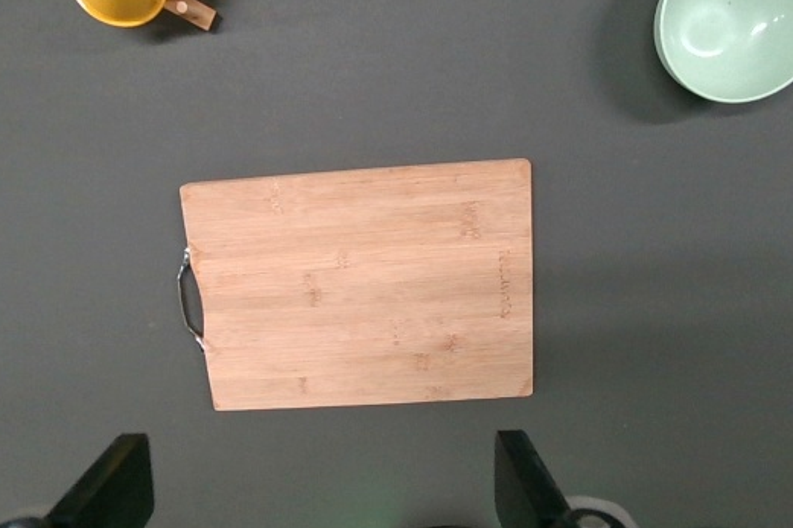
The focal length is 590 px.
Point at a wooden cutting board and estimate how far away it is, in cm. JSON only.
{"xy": [359, 286], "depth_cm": 57.7}
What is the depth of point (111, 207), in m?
0.579
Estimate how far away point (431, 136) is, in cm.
54.9
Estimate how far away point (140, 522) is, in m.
0.142
